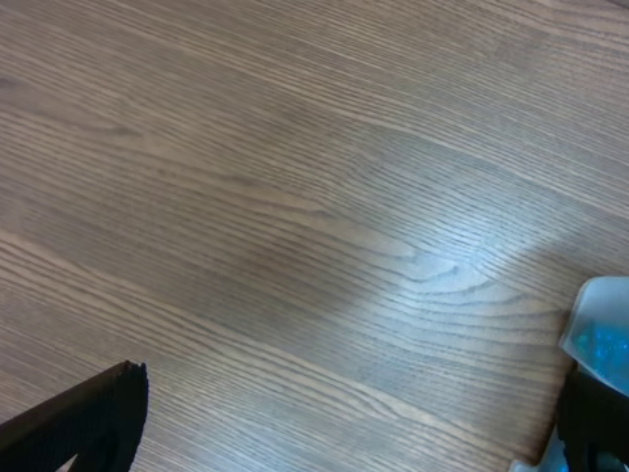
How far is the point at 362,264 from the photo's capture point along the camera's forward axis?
0.354 metres

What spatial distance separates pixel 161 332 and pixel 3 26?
0.952ft

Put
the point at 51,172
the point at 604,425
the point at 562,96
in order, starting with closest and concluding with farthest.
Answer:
1. the point at 604,425
2. the point at 562,96
3. the point at 51,172

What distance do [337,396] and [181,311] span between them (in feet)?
0.490

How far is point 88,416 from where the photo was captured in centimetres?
7.9

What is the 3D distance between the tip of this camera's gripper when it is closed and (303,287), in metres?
0.264

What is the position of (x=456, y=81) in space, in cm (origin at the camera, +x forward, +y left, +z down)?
(34.5, -11.9, -12.8)

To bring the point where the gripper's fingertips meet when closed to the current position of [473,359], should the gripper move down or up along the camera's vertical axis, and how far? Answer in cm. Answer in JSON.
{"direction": "down", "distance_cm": 7.0}

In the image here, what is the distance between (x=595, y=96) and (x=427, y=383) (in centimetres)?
27.9

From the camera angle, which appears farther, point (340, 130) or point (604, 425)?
point (340, 130)

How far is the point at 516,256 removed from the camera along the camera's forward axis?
1.121ft

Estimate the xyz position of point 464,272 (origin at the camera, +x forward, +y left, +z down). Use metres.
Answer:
(0.346, -0.125, 0.030)

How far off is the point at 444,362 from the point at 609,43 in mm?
301

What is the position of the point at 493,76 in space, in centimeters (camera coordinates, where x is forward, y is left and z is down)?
(34.3, -14.9, -13.3)

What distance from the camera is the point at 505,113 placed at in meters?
0.342

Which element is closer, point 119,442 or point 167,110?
point 119,442

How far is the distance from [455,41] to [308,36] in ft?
0.402

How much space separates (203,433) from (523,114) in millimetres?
379

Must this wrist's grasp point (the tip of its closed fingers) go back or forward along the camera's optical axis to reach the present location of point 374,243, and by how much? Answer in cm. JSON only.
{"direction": "forward", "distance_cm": 25.8}

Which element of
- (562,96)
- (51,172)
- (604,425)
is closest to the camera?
(604,425)

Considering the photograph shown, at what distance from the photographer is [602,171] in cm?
33.5

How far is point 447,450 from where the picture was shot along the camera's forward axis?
1.142 feet

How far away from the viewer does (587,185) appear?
0.336m

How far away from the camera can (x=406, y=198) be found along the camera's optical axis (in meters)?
0.350

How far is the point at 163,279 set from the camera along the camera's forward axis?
0.369m

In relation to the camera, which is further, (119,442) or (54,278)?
(54,278)

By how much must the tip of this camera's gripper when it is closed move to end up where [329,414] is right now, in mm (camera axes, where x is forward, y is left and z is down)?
(262, -6, 116)
